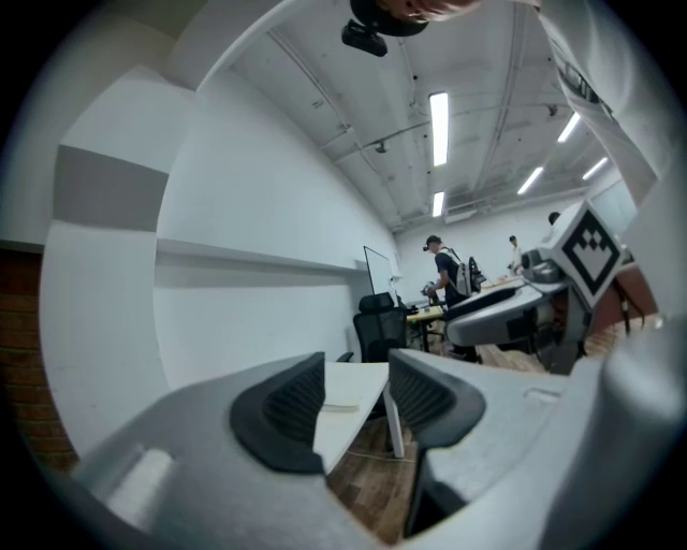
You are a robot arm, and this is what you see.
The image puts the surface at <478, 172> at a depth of 2.48 meters.
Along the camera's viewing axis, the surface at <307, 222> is 1.15 meters out.
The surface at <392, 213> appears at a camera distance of 3.53 meters.
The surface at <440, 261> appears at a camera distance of 1.77 meters.
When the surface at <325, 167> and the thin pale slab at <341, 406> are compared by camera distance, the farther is the surface at <325, 167>.
